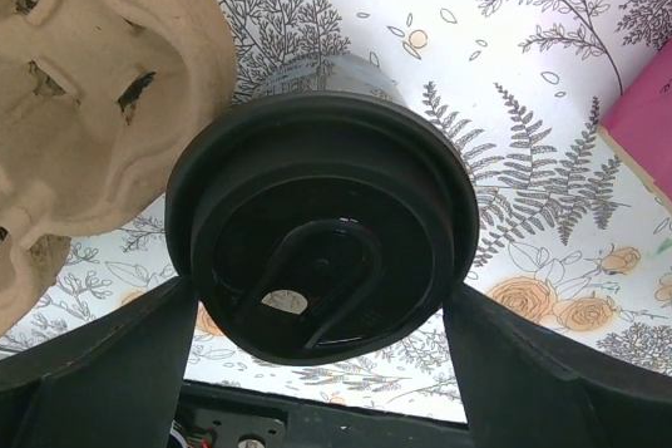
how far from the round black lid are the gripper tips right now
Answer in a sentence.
The distance separating the round black lid from the fingertips is 0.028 meters.
